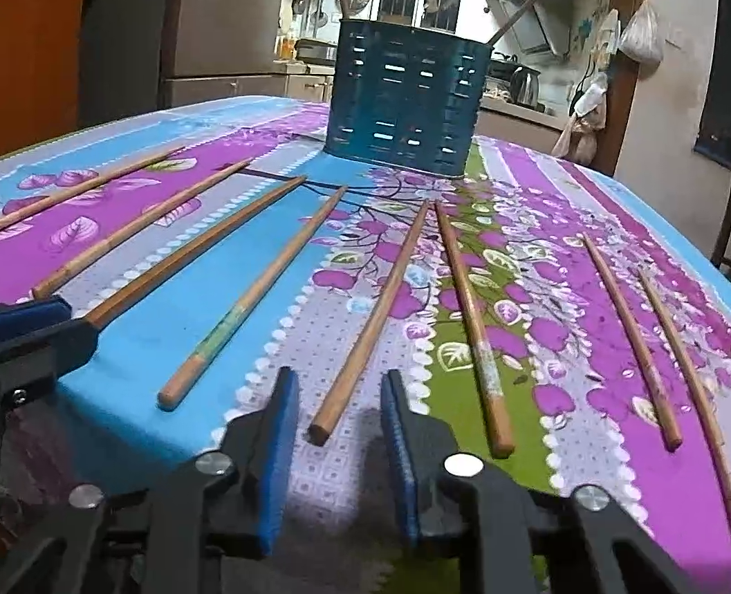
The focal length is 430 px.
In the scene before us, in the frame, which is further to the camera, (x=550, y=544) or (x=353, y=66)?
(x=353, y=66)

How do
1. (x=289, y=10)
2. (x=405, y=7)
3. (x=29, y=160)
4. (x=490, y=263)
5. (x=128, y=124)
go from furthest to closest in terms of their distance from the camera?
(x=405, y=7), (x=289, y=10), (x=128, y=124), (x=29, y=160), (x=490, y=263)

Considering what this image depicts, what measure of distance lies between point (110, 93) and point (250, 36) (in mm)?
462

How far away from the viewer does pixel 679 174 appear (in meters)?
1.336

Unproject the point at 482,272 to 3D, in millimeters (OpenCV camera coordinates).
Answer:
(66, -13, 234)

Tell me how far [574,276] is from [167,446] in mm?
249

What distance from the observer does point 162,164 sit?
321 millimetres

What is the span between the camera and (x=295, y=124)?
540 millimetres

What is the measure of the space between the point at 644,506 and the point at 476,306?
116mm

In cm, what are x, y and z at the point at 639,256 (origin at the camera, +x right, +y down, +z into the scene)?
(24.6, -3.4, 32.2)

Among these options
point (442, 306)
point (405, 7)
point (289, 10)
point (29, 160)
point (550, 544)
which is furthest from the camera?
point (405, 7)

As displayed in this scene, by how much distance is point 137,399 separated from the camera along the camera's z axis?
11.7 centimetres

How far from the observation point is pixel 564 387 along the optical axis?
0.518 ft

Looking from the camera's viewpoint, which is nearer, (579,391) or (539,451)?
(539,451)

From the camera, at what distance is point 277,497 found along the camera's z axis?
74 mm

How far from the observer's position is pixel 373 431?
0.126 m

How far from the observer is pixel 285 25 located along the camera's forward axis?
8.666 feet

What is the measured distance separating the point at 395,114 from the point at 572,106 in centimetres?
186.6

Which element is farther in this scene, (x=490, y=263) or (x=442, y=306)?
(x=490, y=263)

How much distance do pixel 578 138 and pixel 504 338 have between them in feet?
5.298

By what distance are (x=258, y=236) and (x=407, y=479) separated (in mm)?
176

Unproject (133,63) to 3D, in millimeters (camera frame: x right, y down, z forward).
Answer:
(-576, -585, 829)

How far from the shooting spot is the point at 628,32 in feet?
3.572
